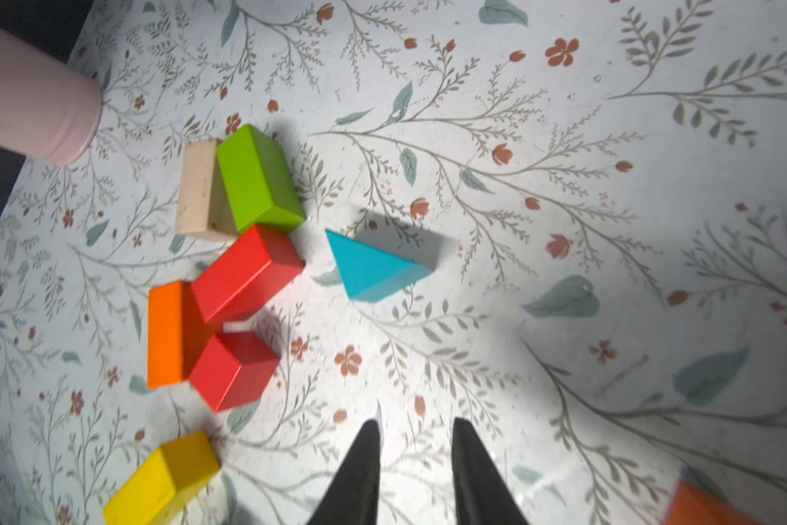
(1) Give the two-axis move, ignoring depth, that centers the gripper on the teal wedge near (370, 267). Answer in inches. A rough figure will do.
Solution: The gripper is lined up with the teal wedge near (370, 267) once it moves 1 inch left and 1 inch up.
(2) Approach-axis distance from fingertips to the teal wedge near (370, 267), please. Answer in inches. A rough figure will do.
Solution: The remaining forward travel before the fingers are even with the teal wedge near (370, 267) is 3 inches.
